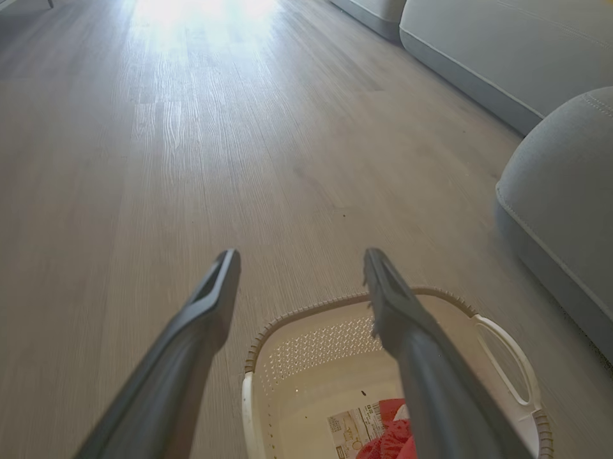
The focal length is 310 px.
Input: depth of the spot at pixel (x=6, y=272)
Report lengths in m. Reply in plain English.
Output: Somewhere near 0.567 m.
Input: Along the optical axis, what's the offset from the basket near (x=313, y=345) to the spot at pixel (x=329, y=14), in m? Reply in plain English.
Output: The gap is 1.497 m.
Input: Which is nearest the camera out of the spot at pixel (x=562, y=58) and the spot at pixel (x=525, y=329)? Reply in plain English.
Output: Going with the spot at pixel (x=525, y=329).
Input: So how far away from us is the spot at pixel (x=161, y=71) in this picture, in m? Reply in plain English.
Output: Its depth is about 1.196 m.
Input: Identify whichever of the spot at pixel (x=385, y=62) and the spot at pixel (x=567, y=396) lies farther from the camera. Reply in plain English.
Output: The spot at pixel (x=385, y=62) is more distant.
